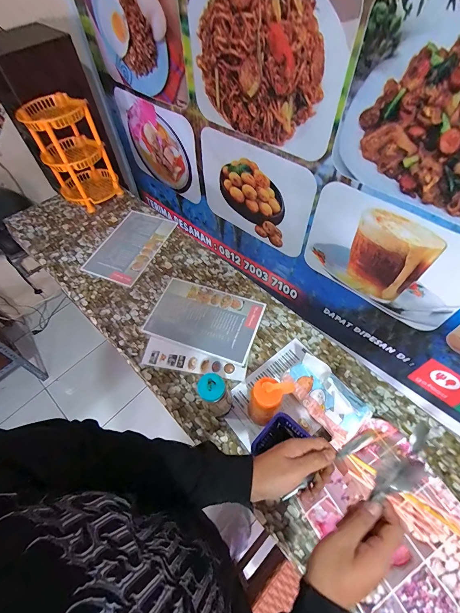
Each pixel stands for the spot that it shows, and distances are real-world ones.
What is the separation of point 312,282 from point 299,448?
105.5cm

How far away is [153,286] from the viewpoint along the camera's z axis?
0.975 meters

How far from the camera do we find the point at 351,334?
1417mm

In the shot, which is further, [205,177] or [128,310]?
[205,177]

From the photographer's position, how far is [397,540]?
35.0cm

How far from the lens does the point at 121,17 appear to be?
112.9 cm

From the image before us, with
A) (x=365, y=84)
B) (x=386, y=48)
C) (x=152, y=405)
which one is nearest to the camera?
(x=386, y=48)

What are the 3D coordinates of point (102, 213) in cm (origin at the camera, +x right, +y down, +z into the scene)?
(-51.5, -37.4, 118.8)

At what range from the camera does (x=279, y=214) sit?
1.215 meters

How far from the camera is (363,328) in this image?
52.32 inches

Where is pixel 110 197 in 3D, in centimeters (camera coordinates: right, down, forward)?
(-49.3, -45.0, 121.6)

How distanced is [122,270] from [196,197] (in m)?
0.730

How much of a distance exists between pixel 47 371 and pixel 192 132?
148.3cm

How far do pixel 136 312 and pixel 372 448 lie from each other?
0.738 m

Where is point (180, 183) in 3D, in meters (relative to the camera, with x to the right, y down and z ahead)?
(-0.259, -0.653, 1.562)

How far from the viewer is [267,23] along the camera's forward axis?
80.4cm

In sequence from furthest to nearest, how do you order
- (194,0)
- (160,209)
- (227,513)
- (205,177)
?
1. (160,209)
2. (205,177)
3. (227,513)
4. (194,0)

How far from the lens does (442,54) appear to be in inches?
24.14

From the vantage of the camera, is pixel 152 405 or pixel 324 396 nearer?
pixel 324 396

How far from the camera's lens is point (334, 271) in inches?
48.49

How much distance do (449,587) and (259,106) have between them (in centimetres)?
130.3

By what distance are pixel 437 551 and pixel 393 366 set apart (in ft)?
2.868

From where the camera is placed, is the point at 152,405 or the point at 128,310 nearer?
the point at 128,310
